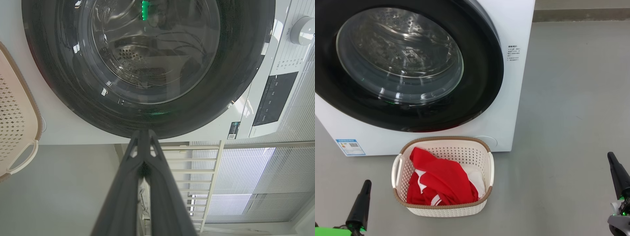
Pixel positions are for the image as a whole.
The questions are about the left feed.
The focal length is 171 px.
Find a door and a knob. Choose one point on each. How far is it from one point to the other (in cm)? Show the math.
Door: pixel (248, 48), depth ≈ 32.0 cm
Knob: pixel (304, 29), depth ≈ 32.1 cm
Gap in the image plane ≈ 12.6 cm
Depth gap = 32.1 - 32.0 = 0.1 cm
Total distance = sqrt(gap in the image plane^2 + depth gap^2) = sqrt(12.6^2 + 0.1^2) = 12.6 cm
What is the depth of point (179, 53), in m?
0.38
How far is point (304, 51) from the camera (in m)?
0.36
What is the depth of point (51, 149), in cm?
72.0
